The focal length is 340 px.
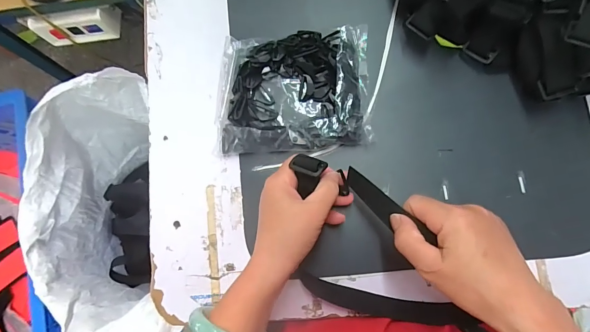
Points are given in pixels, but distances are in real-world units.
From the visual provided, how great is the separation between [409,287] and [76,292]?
474 mm

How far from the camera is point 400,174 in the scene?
37.5 centimetres

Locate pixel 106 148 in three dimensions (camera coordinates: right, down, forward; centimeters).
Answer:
(-34.7, -3.2, 62.5)

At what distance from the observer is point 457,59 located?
385 mm

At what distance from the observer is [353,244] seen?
0.370m

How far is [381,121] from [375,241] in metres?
0.133

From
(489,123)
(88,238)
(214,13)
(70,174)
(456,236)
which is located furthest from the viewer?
(88,238)

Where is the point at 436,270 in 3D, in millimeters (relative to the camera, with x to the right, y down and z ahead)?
(108, 80, 260)

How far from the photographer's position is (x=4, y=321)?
3.011 feet

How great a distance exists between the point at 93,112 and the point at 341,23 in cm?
59.1

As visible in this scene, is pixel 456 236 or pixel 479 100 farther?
pixel 479 100

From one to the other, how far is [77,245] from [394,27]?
2.015ft

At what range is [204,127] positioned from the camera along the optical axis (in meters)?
0.409

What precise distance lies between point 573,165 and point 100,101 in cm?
57.3

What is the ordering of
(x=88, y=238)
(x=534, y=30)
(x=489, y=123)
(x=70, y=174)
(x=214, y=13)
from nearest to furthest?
(x=534, y=30)
(x=489, y=123)
(x=214, y=13)
(x=70, y=174)
(x=88, y=238)

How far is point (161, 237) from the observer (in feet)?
1.294

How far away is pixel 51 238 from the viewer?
538 mm

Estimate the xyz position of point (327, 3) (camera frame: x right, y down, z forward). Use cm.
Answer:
(8.0, -39.8, 83.1)

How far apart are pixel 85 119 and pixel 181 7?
261 mm

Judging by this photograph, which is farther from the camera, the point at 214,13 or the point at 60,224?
the point at 60,224

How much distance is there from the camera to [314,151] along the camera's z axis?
1.275 feet

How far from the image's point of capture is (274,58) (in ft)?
1.278
